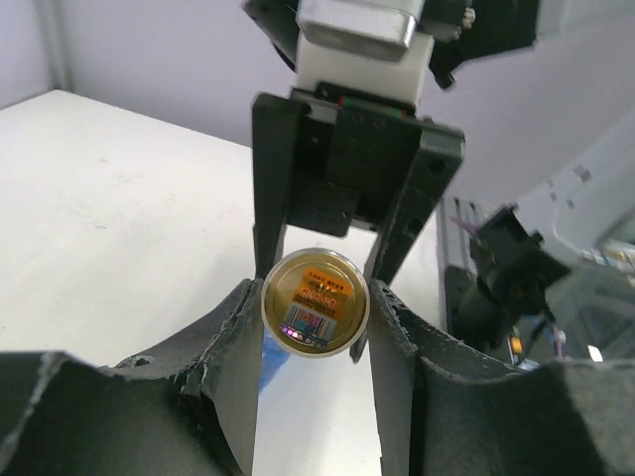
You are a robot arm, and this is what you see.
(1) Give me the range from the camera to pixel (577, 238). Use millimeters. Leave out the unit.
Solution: 341
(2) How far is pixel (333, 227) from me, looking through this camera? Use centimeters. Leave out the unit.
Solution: 24.4
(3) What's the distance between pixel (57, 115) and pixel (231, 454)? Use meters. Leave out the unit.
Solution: 0.712
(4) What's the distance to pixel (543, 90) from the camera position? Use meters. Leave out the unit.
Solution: 0.577
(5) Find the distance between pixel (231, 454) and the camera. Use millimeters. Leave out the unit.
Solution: 79
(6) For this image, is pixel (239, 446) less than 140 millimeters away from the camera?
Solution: yes
